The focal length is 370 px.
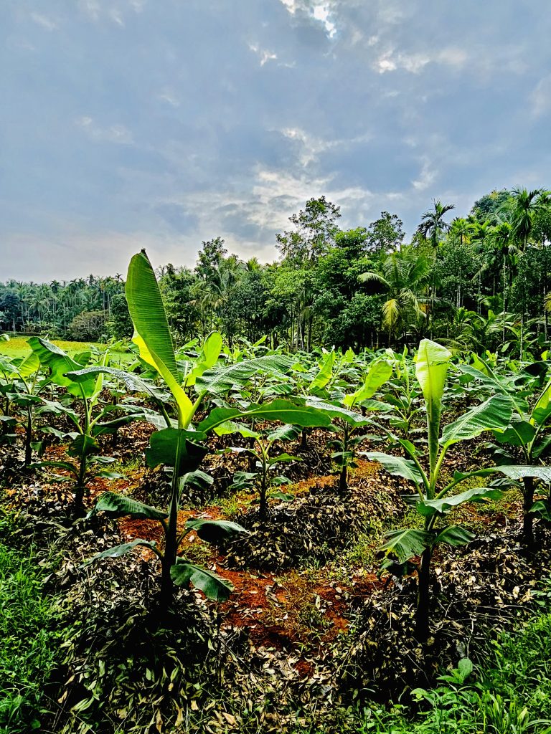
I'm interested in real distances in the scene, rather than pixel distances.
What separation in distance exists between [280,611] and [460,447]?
4.47 m

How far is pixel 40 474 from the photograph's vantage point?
3.81m

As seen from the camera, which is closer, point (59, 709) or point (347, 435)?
point (59, 709)

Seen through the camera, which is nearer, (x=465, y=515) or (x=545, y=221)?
(x=465, y=515)

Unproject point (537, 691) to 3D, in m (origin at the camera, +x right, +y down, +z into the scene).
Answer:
(1.15, 1.43, 1.61)

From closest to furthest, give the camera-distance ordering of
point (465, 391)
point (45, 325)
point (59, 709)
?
point (59, 709) < point (465, 391) < point (45, 325)

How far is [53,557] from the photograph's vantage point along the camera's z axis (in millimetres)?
2635

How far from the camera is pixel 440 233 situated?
1298 inches

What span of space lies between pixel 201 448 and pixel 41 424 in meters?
4.84

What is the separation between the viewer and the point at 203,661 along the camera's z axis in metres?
1.94

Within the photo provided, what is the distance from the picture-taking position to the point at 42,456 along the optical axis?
440 cm

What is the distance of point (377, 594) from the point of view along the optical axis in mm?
2566

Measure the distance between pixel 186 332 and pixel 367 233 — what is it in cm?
1839

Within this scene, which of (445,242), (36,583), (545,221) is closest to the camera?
(36,583)

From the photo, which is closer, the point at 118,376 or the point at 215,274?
the point at 118,376

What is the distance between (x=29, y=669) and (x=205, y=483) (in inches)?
47.2

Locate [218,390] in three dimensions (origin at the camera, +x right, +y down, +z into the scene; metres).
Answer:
(-0.35, 0.14, 2.26)

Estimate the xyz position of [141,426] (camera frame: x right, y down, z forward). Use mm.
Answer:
(-2164, 957, 5918)

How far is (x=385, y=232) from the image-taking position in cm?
2769

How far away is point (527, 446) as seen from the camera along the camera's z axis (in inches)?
110

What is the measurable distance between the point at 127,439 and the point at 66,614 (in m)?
3.45

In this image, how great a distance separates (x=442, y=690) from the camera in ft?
5.52

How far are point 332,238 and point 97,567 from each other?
101 feet
